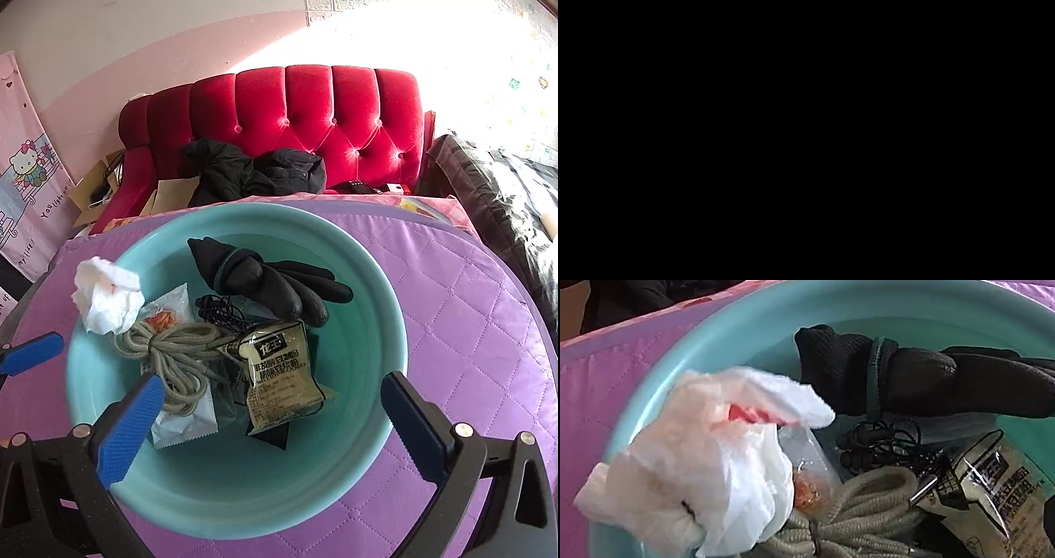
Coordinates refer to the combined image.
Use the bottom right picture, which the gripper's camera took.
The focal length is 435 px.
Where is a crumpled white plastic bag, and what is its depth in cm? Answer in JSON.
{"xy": [707, 463], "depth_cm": 12.0}
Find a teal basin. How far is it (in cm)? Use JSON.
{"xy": [841, 286], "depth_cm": 23.2}
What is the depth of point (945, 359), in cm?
20.3
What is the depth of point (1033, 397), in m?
0.18
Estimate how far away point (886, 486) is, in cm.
19.1
